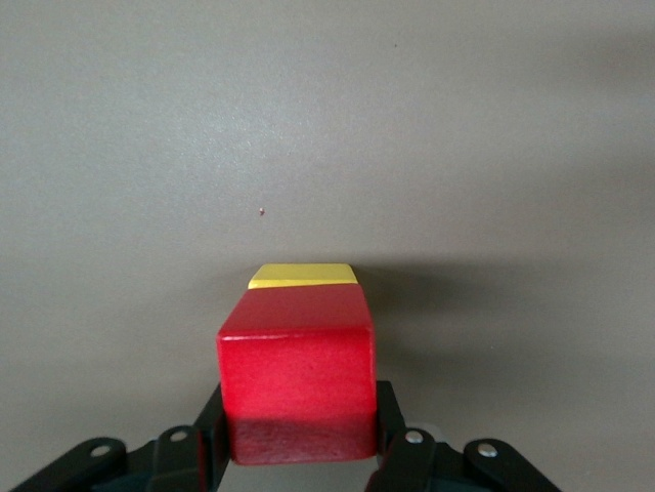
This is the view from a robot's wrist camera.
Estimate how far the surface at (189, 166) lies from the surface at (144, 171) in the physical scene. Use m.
I get 0.024 m.
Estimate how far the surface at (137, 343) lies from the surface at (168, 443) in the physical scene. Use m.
I get 0.126 m.
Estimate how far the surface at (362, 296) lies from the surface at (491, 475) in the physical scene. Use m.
I get 0.077 m.
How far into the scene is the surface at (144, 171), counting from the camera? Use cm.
It's roughly 20.9 cm from the lens.
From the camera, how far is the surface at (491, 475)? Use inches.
I'd say 3.8 in.
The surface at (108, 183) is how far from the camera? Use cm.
The camera is 20.9 cm from the surface at (108, 183).
